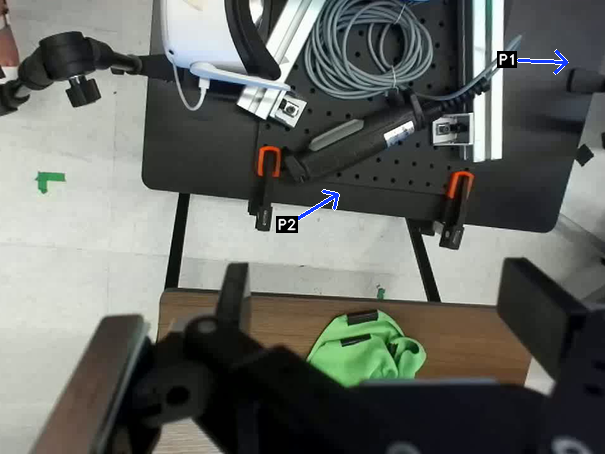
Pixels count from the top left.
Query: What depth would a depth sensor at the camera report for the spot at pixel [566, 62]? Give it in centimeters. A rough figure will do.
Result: Somewhere near 64 cm.
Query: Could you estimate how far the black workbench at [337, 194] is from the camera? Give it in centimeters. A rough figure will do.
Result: Approximately 66 cm.
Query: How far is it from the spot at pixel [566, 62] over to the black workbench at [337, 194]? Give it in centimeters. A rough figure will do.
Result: 36 cm or so.
